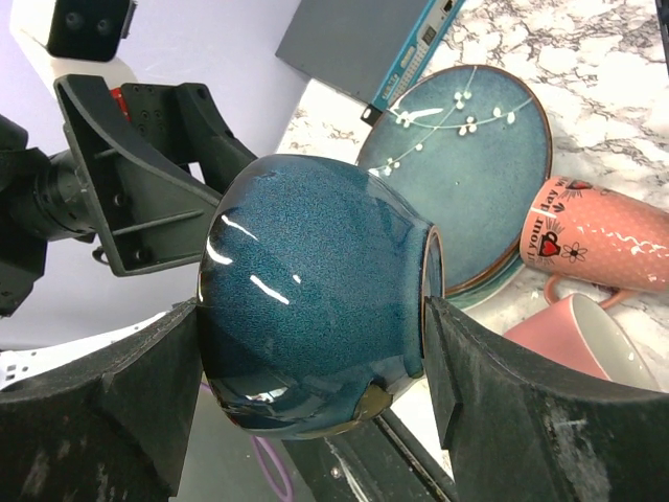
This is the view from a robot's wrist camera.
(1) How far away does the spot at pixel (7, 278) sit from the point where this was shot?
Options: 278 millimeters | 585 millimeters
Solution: 278 millimeters
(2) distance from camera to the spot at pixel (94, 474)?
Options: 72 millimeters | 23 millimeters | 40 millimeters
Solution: 72 millimeters
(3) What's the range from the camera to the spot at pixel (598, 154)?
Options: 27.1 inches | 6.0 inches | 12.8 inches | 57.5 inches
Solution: 12.8 inches
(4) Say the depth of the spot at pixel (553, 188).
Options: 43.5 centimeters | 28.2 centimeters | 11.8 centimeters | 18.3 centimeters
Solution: 28.2 centimeters
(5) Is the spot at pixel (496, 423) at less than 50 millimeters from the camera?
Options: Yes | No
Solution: No
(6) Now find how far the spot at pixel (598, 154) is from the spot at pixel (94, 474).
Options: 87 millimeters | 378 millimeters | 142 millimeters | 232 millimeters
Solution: 378 millimeters
